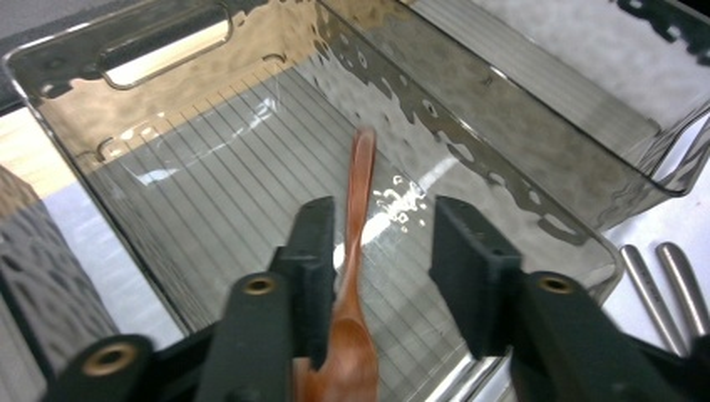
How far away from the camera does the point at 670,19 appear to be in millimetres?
250

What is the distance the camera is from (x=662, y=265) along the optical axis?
24.2 cm

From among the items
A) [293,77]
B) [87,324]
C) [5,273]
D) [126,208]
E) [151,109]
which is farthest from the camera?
[293,77]

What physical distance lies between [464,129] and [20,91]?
0.212 metres

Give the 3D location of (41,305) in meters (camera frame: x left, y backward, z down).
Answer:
(0.120, -0.138, 0.040)

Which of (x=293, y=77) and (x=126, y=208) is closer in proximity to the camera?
(x=126, y=208)

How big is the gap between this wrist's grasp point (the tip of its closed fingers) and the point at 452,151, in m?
0.101

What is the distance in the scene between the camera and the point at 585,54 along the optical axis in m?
0.301

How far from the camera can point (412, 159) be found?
23.6 centimetres

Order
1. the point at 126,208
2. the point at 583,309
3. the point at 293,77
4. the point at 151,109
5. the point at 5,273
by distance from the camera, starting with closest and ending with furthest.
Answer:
the point at 583,309, the point at 5,273, the point at 126,208, the point at 151,109, the point at 293,77

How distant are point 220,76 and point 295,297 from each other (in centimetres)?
22.9

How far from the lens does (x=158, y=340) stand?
19.0cm

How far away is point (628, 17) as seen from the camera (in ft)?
0.872

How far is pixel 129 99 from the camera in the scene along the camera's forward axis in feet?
0.743

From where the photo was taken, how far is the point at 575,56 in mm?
307

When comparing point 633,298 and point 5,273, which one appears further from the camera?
point 633,298

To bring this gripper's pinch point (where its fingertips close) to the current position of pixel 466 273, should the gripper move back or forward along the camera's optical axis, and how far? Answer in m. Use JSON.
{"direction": "back", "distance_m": 0.029}

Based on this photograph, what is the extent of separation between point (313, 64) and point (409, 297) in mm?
174

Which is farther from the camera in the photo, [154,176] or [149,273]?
[154,176]

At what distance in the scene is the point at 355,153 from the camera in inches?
9.83

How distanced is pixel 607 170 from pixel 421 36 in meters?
0.128

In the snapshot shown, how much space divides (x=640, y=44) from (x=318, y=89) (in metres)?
0.244

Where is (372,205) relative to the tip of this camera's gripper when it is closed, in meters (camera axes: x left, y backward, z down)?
(-0.002, -0.124, -0.005)

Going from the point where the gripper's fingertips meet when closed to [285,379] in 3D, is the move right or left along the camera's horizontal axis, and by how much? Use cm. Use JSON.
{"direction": "left", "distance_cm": 1.9}

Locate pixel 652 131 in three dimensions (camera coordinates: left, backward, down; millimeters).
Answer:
(-242, -294, -57)

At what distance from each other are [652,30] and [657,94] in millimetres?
50

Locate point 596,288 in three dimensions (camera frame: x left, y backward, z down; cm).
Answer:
(-10.3, -15.4, 3.7)
